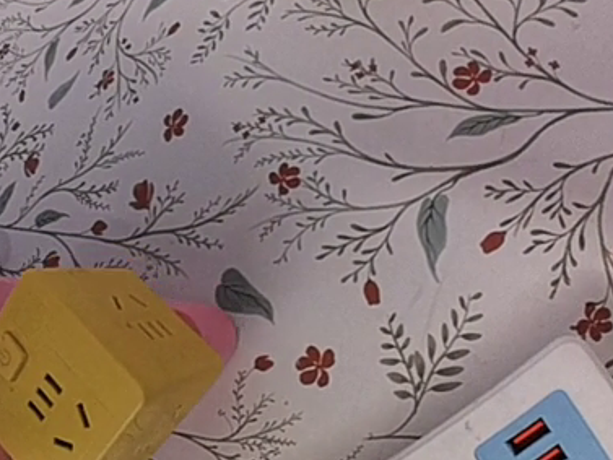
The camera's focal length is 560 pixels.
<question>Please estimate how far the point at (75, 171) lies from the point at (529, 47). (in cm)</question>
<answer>Approximately 24 centimeters</answer>
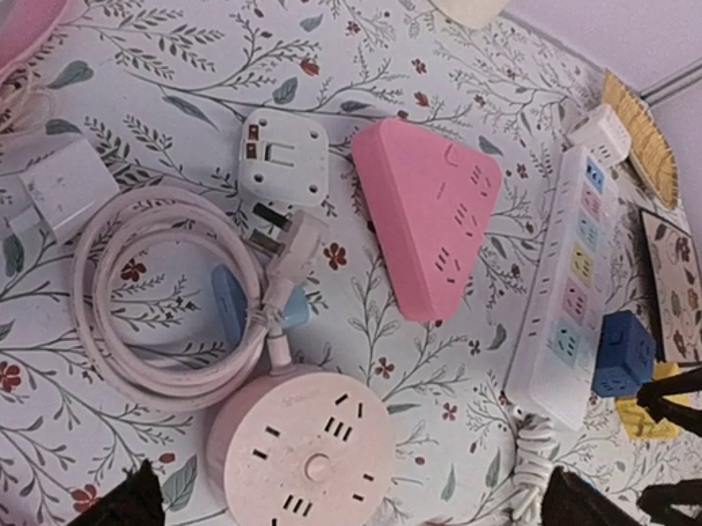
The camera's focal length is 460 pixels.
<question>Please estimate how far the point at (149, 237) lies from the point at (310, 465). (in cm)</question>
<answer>Approximately 14 centimeters</answer>
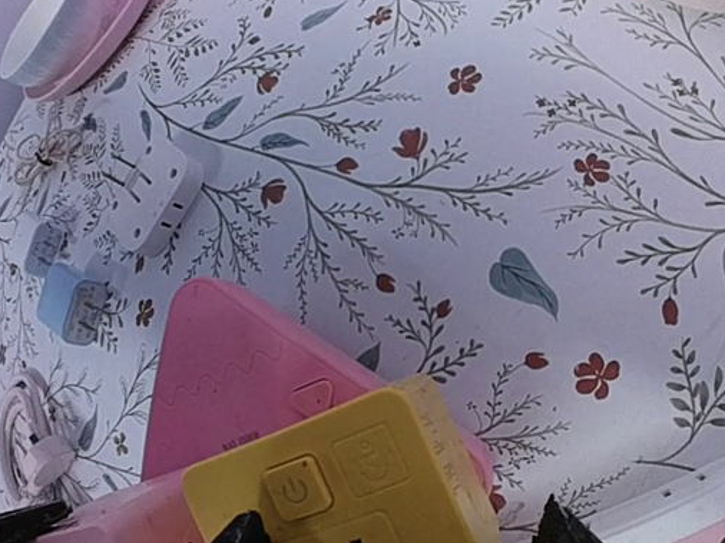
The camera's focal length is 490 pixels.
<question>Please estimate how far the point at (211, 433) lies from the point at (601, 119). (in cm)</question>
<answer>Approximately 20 centimeters</answer>
